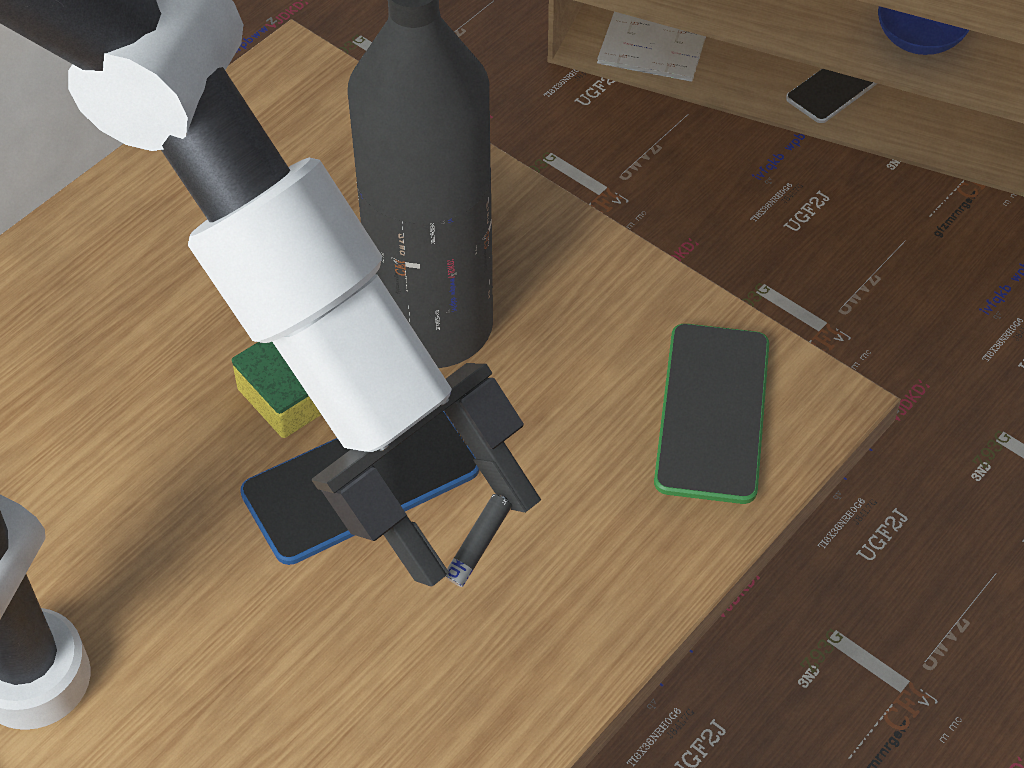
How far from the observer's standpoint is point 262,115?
56.37 inches

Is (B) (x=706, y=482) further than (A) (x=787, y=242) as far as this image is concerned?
No

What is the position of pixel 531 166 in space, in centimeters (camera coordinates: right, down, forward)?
(2.7, -30.7, 255.5)

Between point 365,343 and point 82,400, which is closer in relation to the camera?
point 365,343

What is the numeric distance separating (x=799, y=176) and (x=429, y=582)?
1834mm

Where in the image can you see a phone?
(712, 414)

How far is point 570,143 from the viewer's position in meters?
2.58

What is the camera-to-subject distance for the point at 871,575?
216.1 cm

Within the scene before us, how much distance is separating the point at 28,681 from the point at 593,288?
48.9cm

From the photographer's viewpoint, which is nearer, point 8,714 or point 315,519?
point 8,714

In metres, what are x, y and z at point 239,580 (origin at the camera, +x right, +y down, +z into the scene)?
(-0.178, 0.128, 1.182)

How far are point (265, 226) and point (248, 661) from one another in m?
0.47

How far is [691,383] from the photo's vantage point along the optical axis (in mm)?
1265

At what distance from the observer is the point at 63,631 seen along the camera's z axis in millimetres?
1120

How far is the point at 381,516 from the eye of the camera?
789 mm

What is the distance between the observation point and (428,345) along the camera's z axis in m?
1.26

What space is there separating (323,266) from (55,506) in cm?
52.8

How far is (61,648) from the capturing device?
1.11 metres
